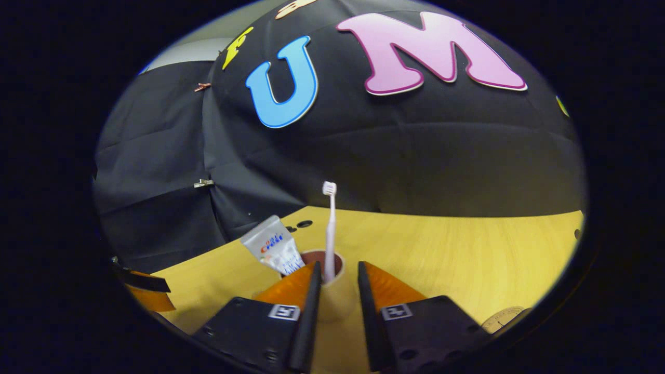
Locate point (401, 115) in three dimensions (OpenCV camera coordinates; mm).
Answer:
(138, -176, 287)

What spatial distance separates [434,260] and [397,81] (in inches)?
14.93

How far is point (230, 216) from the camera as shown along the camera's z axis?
736 millimetres

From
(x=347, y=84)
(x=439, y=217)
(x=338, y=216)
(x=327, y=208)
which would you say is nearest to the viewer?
(x=347, y=84)

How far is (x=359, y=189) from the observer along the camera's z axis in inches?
18.20

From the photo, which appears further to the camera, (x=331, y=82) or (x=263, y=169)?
(x=263, y=169)

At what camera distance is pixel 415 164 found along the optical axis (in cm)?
33.3

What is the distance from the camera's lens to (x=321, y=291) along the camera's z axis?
0.385ft

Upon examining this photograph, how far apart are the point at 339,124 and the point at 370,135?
86mm

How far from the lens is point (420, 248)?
26.1 centimetres

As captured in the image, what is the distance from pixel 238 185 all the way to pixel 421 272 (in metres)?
0.786

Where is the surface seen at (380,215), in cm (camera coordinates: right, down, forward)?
(12.8, 7.5, 44.3)

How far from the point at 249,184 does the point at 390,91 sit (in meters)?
0.677

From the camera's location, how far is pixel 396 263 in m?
0.243

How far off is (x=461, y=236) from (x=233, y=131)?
92.7 centimetres

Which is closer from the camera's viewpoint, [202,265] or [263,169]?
[202,265]

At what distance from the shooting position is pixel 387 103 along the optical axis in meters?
0.288

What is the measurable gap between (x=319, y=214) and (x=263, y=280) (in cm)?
32.2

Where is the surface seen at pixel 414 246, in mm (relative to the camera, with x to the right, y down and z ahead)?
(152, 119, 272)

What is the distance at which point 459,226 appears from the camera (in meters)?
0.278

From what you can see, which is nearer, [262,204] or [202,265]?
[202,265]

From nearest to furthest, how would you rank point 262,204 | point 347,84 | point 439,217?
point 347,84 → point 439,217 → point 262,204

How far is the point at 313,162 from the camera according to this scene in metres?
0.502
